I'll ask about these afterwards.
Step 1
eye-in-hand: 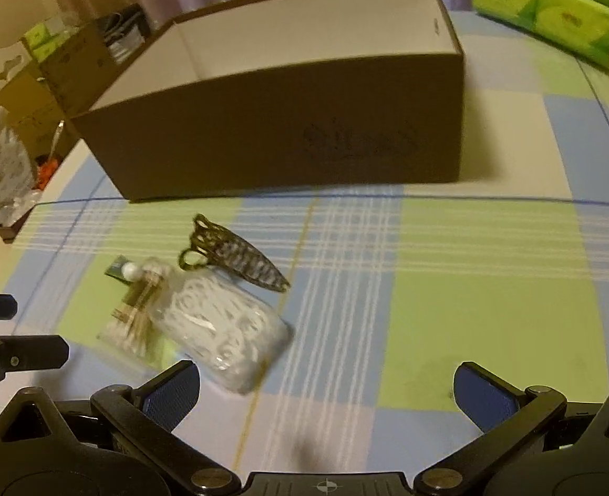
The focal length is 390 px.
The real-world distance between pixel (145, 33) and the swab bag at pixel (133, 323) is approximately 161.7 centimeters.
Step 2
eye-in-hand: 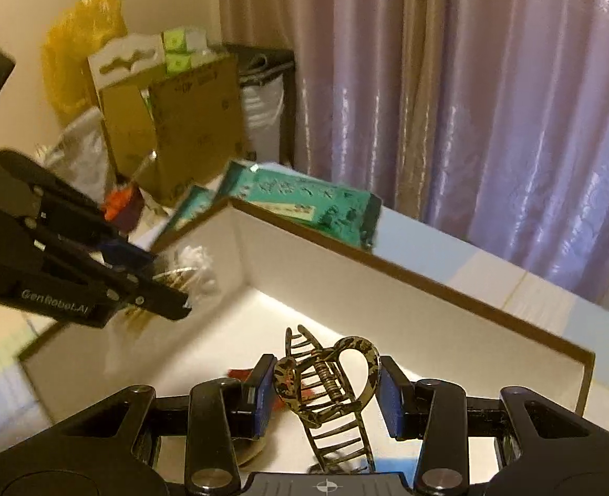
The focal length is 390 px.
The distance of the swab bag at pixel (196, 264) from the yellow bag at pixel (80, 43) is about 138.2 centimeters.
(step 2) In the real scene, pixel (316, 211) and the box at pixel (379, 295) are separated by 19.4 centimeters, point to point.
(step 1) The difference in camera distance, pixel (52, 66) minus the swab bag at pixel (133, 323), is 68.0 centimeters.
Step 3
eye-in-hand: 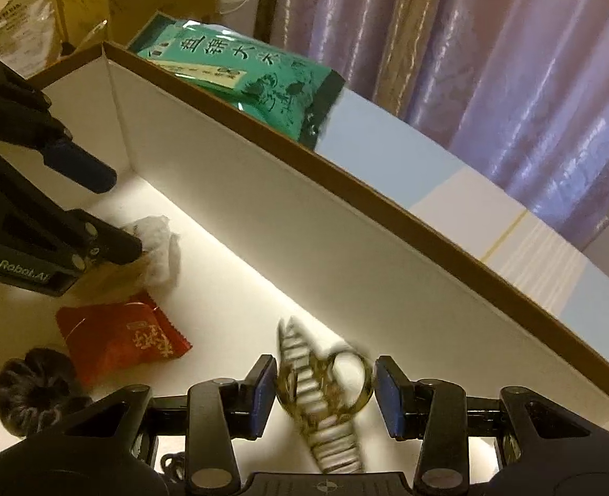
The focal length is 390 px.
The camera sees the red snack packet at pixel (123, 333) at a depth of 19.1 centimeters.
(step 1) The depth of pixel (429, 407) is 20.6 centimeters.
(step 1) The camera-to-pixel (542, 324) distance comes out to 21.8 centimeters.
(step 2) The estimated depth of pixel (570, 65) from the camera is 85.0 centimeters.
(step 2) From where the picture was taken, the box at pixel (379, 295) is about 30.5 centimeters away.
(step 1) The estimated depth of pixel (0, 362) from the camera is 14.5 centimeters.
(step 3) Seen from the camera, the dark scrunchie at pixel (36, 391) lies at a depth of 15.7 centimeters.
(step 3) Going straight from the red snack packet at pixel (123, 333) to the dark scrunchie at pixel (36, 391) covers 5.9 centimeters.
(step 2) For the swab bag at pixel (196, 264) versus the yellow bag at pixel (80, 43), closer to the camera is the swab bag.
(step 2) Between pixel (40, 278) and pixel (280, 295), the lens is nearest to pixel (40, 278).
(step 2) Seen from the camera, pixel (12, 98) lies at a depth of 115.0 centimeters.
